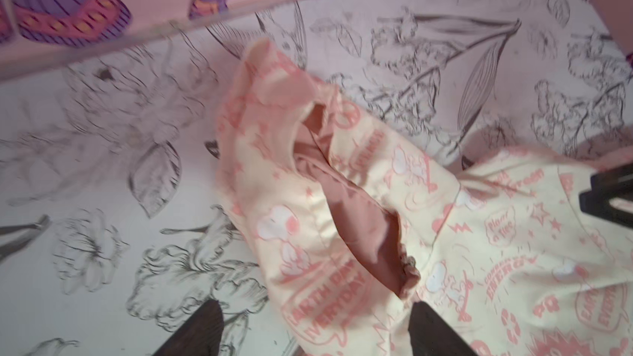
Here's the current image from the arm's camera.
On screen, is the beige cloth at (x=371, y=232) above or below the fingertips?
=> In the photo, the beige cloth at (x=371, y=232) is above the fingertips.
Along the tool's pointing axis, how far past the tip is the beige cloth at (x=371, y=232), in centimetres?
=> It's 11.3 centimetres.
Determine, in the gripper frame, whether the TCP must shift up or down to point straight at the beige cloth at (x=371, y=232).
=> In gripper coordinates, the vertical direction toward the beige cloth at (x=371, y=232) is down.
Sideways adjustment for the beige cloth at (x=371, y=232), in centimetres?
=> 4.6 centimetres to the right to line up with the beige cloth at (x=371, y=232).
